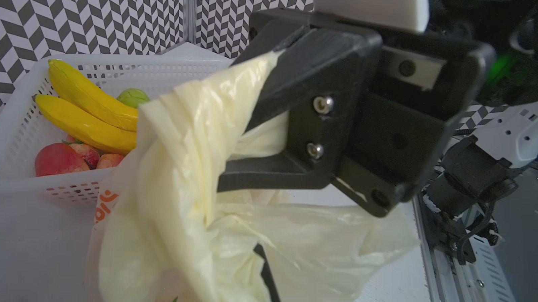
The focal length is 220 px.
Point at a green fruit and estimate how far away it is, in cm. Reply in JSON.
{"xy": [132, 96], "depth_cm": 39.4}
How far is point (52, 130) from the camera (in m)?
0.327
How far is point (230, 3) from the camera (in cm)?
68.8
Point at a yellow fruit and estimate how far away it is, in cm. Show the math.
Location: (74, 88)
Endpoints: (83, 109), (98, 87)
Size in pixels = sqrt((98 - 83)^2 + (109 - 87)^2) = 27 px
True size: about 3.7 cm
Depth = focal length * true size / size in pixels = 220 * 3.7 / 27 = 30.1 cm
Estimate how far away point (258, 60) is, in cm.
7.5
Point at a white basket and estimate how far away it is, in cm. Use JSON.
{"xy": [23, 131], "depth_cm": 28.1}
